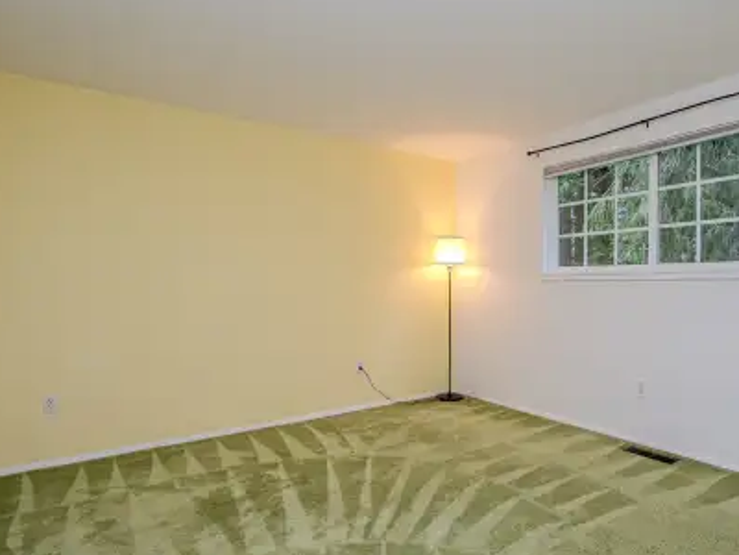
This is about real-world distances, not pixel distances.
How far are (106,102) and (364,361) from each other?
2.69 meters

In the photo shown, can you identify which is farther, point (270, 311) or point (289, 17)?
point (270, 311)

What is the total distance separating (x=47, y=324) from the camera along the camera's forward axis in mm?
3529

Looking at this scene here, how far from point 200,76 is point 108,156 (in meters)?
0.89

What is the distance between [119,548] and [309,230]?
2.59 metres

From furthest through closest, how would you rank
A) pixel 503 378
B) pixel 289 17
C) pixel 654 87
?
pixel 503 378 → pixel 654 87 → pixel 289 17

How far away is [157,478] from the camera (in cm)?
321

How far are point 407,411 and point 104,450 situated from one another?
7.12 feet

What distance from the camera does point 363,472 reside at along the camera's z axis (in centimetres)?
312

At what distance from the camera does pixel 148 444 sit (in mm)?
3783

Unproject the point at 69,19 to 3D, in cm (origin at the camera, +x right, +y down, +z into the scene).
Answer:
(-136, -120, 265)

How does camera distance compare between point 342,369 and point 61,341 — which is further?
point 342,369

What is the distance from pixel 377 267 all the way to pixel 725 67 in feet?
9.83

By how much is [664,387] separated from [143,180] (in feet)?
12.3

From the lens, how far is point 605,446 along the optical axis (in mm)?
3329

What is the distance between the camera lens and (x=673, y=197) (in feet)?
10.8

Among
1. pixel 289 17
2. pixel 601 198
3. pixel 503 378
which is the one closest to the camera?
pixel 289 17

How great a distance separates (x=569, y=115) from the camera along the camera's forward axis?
3630 mm

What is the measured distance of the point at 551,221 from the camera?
4167 millimetres

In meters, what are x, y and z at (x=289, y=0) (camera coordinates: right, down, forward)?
(-0.33, -1.20, 2.33)

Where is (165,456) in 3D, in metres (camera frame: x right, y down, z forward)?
(-1.28, 1.15, 3.60)

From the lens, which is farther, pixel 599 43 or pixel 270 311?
pixel 270 311

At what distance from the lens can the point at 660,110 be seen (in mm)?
3208
